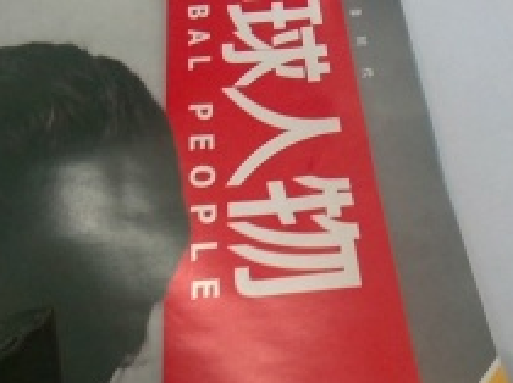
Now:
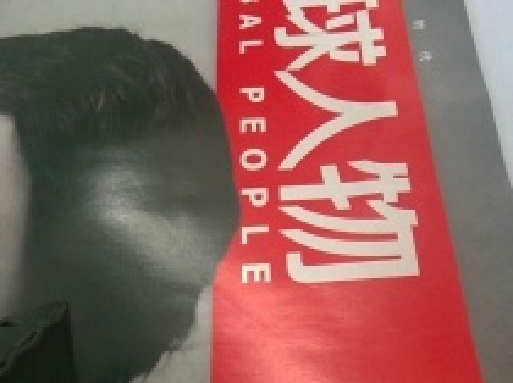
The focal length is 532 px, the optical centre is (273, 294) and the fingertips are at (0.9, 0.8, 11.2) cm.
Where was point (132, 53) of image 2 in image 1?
[82, 69]
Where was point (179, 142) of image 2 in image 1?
[129, 160]
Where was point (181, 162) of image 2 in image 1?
[132, 179]
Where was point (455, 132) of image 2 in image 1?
[396, 147]
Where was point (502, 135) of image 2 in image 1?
[441, 148]
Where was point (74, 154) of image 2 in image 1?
[25, 174]
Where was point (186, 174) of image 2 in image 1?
[137, 192]
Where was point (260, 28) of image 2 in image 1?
[208, 44]
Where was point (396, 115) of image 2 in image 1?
[340, 131]
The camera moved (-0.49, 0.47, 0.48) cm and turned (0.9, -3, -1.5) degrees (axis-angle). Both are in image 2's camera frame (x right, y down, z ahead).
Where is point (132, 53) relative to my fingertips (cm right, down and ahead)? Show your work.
Same point in image 1: (82, 69)
Lens distortion: small
Without the rotation = (82, 69) rotated by (-0.9, 3, 1.5) degrees = (120, 78)
Disparity in y = 78 − 53 = 25 px
Pixels from centre = 78 − 294 = -216 px
Depth = (focal length × move down − pixels from centre × move ahead) / disparity = (532 × 0.47 − (-216) × 0.48) / 25 = (250.04 − (-103.68)) / 25 = 353.72 / 25 = 14.1 cm
Right of the camera = (x − centre x) × depth / focal length = (132 − 273) × 14.1 / 532 = -3.7 cm
Down from the camera = (y − centre y) × depth / focal length = (53 − 294) × 14.1 / 532 = -6.4 cm
From the fingertips = (right, down, depth) − fingertips = (-3.7, -6.4, 14.1) − (0.9, 0.8, 11.2) = (-4.6, -7.2, 2.9) cm
Would closing now pinch that exact spot? no
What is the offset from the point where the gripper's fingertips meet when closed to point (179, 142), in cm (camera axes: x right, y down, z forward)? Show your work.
Same point in image 1: (129, 160)
Lens distortion: small
Without the rotation = (129, 160) rotated by (-0.9, 3, 1.5) degrees = (162, 167)
Disparity in y = 167 − 142 = 25 px
Pixels from centre = 167 − 294 = -127 px
Depth = (focal length × move down − pixels from centre × move ahead) / disparity = (532 × 0.47 − (-127) × 0.48) / 25 = (250.04 − (-60.96)) / 25 = 311 / 25 = 12.4 cm
Right of the camera = (x − centre x) × depth / focal length = (179 − 273) × 12.4 / 532 = -2.2 cm
Down from the camera = (y − centre y) × depth / focal length = (142 − 294) × 12.4 / 532 = -3.5 cm
From the fingertips = (right, down, depth) − fingertips = (-2.2, -3.5, 12.4) − (0.9, 0.8, 11.2) = (-3.1, -4.3, 1.2) cm
Would closing now pinch that exact spot? no
